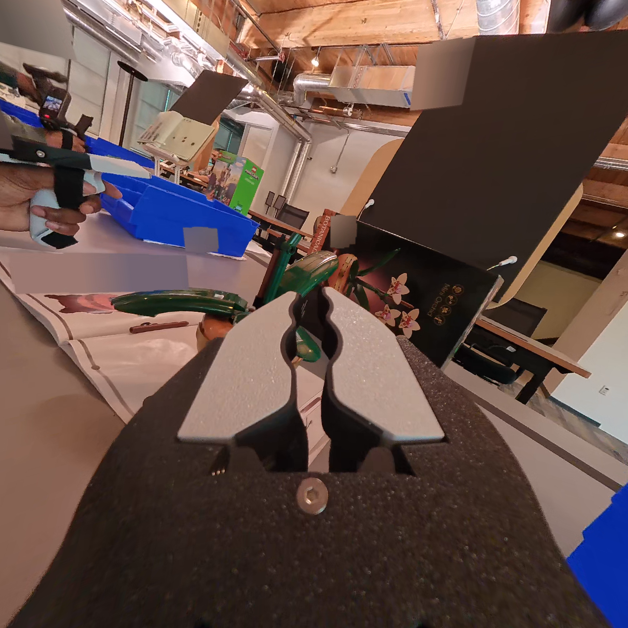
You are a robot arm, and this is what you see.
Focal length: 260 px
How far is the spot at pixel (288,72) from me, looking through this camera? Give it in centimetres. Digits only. 497.2
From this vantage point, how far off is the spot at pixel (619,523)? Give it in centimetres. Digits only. 13.5
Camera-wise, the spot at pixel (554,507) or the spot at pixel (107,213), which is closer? spot at pixel (554,507)
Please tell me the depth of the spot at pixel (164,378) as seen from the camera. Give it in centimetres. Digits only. 21.2
